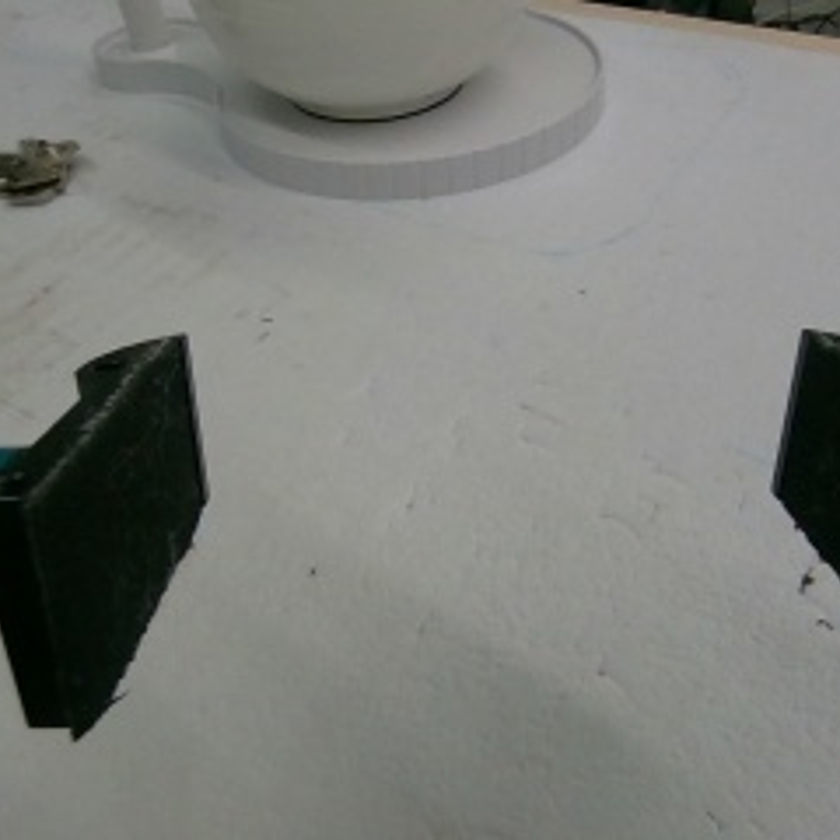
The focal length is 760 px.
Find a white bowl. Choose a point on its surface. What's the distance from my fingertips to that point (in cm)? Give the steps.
Where the fingertips would meet: pixel (488, 477), depth ≈ 11.2 cm
White bowl: pixel (365, 61), depth ≈ 26.4 cm
Forward = object depth - fingertip depth = 26.4 - 11.2 = 15.2 cm
Right of the fingertips ≈ -3.1 cm
Down from the fingertips ≈ -13.4 cm
Straight-line distance = √(forward² + right² + down²) = √(15.2² + (-3.1)² + (-13.4)²) = 20.5 cm
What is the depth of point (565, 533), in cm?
17.2
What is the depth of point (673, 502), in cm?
17.5
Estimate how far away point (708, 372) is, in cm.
20.5
